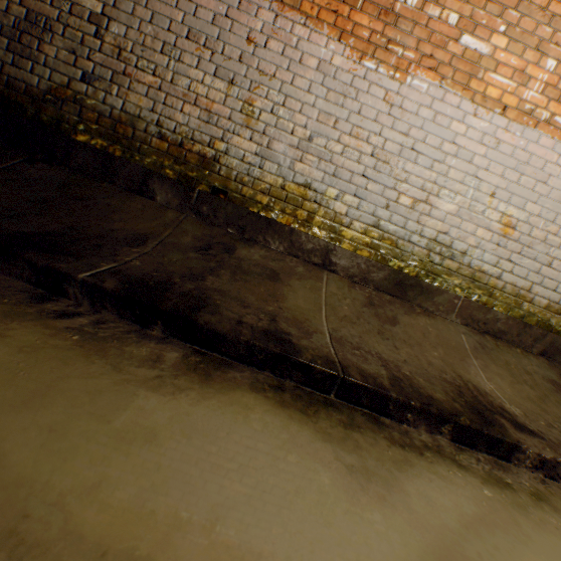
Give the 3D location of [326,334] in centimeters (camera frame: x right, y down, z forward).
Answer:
(28, 32, 198)

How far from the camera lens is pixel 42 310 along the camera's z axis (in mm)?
1258

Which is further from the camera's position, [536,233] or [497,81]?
[536,233]

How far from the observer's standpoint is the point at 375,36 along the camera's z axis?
260cm

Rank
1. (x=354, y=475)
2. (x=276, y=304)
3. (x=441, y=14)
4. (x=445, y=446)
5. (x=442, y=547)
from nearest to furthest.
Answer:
(x=442, y=547) < (x=354, y=475) < (x=445, y=446) < (x=276, y=304) < (x=441, y=14)

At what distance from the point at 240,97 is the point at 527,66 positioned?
8.00 ft

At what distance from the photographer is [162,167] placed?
275 cm

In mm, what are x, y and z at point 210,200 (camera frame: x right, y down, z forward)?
(-594, -683, 2698)

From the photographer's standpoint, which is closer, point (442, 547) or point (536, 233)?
point (442, 547)

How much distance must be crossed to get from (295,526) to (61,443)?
57cm

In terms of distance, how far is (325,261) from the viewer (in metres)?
2.81

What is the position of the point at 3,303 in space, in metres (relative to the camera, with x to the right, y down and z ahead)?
(-1.03, 0.08, 1.20)

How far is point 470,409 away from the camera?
1751mm

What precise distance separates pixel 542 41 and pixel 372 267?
2336 mm

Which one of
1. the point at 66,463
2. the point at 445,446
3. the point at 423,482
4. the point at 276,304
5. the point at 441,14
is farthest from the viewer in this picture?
the point at 441,14

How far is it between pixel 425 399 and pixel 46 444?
1.56m

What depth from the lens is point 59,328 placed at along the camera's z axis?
1.18 metres

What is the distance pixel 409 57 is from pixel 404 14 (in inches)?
13.1

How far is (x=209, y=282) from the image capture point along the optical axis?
6.59 ft

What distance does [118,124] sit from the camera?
268cm

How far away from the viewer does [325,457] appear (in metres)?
1.08

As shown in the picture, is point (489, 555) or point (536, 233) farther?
point (536, 233)

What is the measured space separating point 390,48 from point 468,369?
8.64ft
